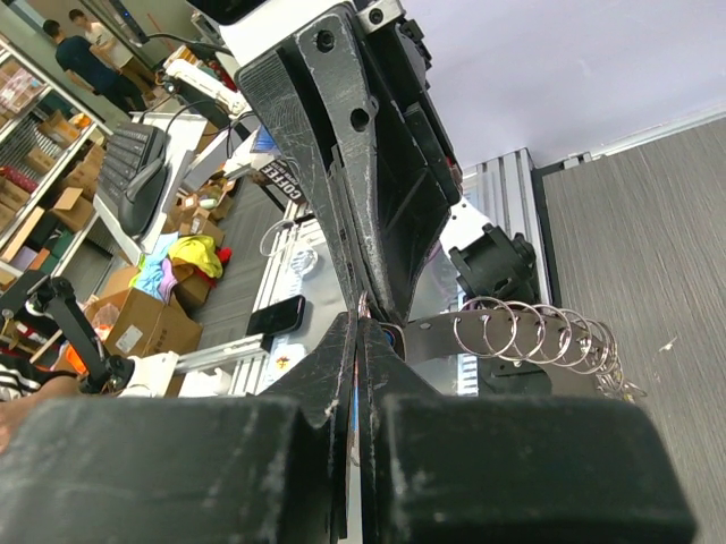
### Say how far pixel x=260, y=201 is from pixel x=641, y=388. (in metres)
Roughly 2.960 metres.

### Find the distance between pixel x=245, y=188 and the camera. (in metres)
Roughly 3.452 metres.

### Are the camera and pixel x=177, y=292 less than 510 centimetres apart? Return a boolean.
True

